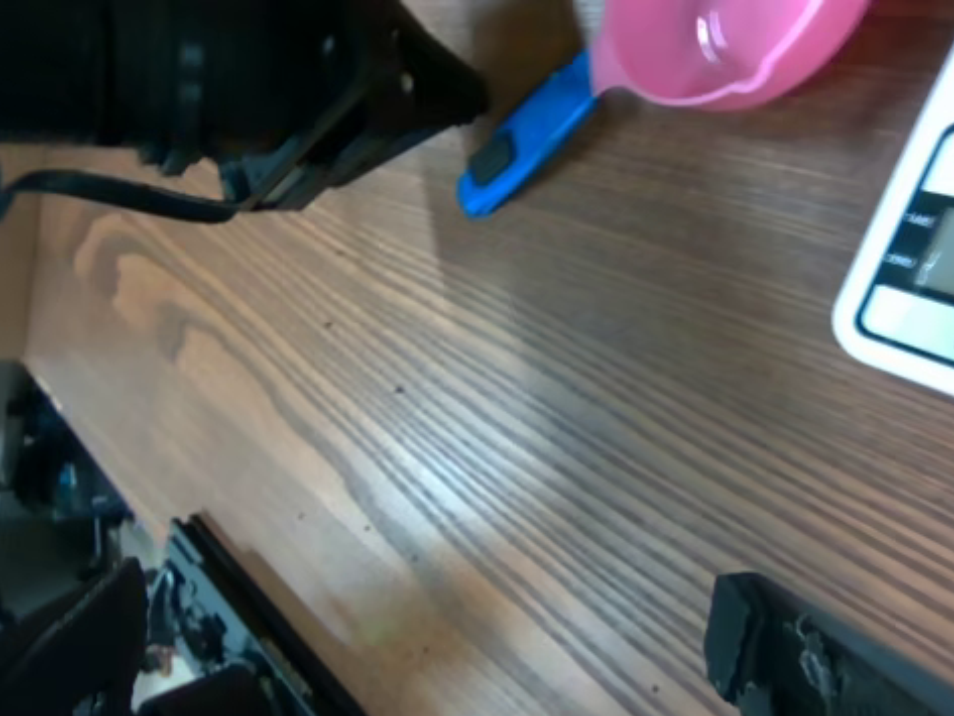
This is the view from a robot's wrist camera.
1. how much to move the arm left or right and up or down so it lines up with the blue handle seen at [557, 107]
right 43 mm, up 57 mm
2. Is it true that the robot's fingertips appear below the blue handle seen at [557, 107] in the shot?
yes
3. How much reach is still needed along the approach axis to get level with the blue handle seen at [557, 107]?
185 mm
